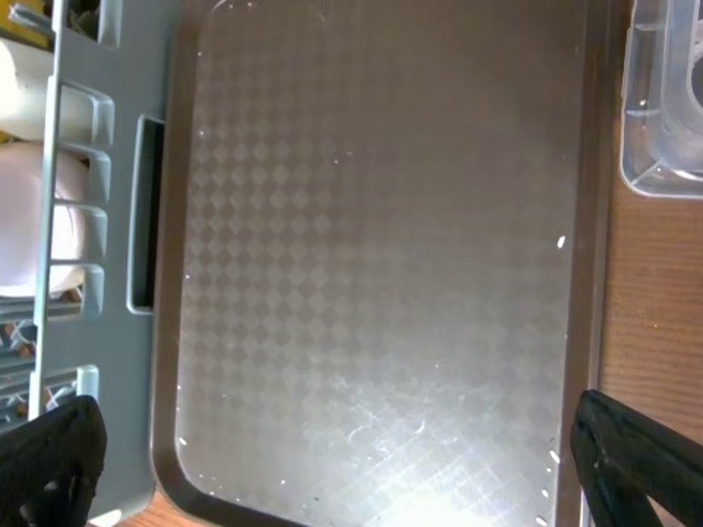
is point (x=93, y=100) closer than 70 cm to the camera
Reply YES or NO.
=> YES
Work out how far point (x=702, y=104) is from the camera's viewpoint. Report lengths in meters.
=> 0.236 m
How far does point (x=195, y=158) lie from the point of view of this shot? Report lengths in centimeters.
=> 36.4 cm
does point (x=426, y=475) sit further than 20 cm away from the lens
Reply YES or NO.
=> YES
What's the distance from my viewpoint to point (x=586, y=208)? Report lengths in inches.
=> 10.5 in
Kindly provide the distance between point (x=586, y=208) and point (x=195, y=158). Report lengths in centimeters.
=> 27.4 cm
